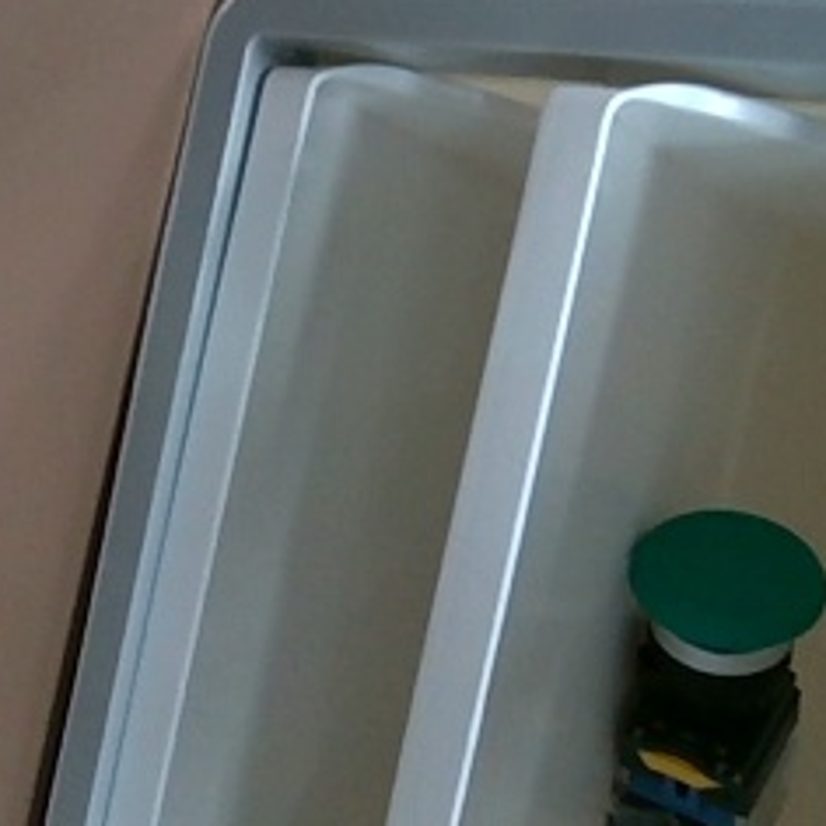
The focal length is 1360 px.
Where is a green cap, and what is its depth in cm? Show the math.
Position in the image: (726, 582)
Endpoints: (631, 581), (824, 581)
Size in pixels = 824 − 631 = 193 px
Real size ≈ 3.7 cm
Distance = focal length × real size ÷ size in pixels = 1360 × 3.7 ÷ 193 = 26.1 cm
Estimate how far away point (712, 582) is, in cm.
26.9
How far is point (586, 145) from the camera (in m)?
0.22
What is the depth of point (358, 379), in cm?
29.1
